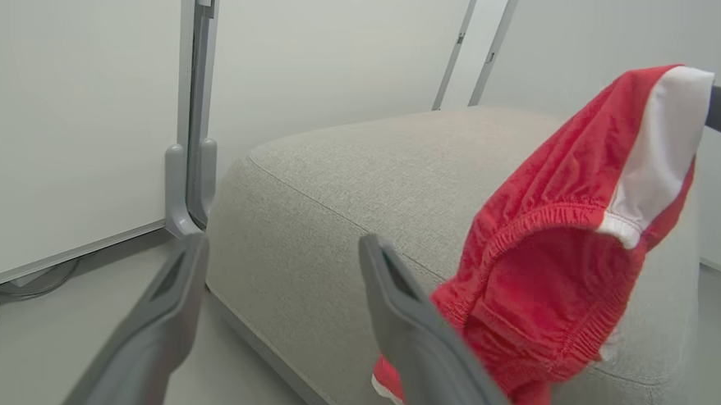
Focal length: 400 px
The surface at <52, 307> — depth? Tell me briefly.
Looks like 0.607m.
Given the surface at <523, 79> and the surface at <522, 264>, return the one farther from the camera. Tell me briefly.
The surface at <523, 79> is further.
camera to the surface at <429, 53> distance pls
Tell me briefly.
Maybe 1.401m.
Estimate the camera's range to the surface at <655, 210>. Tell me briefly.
I'd say 0.231m.
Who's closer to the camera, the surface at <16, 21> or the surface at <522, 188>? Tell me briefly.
Closer: the surface at <522, 188>
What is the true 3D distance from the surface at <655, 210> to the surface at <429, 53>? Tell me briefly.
Somewhere around 1.275m.
